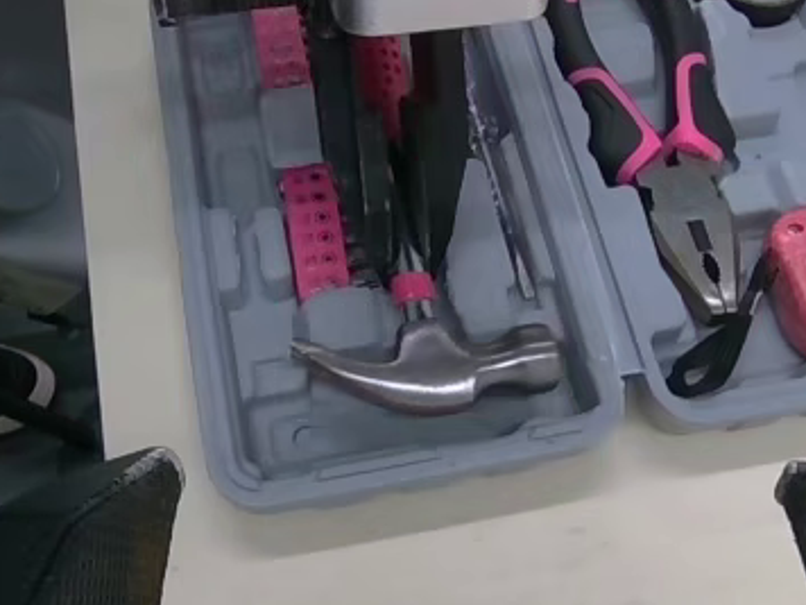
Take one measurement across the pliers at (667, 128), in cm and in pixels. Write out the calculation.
Actual size ≈ 4.7 cm
Opposite edges: (596, 155), (724, 108)
Size in the image = √((724 − 596)² + (155 − 108)²) = 136 px
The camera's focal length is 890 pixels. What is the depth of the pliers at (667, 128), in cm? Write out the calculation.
Distance = focal length × actual size ÷ size in the image = 890 × 4.7 ÷ 136 = 30.8 cm
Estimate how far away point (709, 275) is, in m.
0.271
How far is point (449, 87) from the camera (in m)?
0.228
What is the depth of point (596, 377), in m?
0.253
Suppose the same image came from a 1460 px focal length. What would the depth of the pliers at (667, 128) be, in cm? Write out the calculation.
Distance = focal length × actual size ÷ size in the image = 1460 × 4.7 ÷ 136 = 50.5 cm
